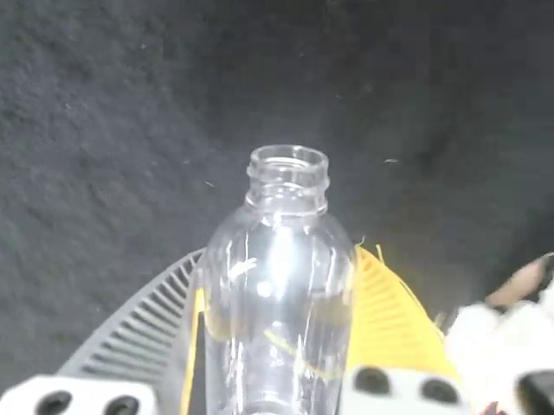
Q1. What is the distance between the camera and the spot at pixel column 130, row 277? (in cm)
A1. 17.9

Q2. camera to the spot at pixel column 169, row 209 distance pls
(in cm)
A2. 16.5

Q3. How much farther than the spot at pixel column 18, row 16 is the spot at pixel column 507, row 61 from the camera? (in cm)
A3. 2.8

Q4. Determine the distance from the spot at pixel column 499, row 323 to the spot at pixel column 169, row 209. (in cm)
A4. 17.8

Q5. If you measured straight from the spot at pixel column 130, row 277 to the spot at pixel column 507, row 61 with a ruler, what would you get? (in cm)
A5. 18.0

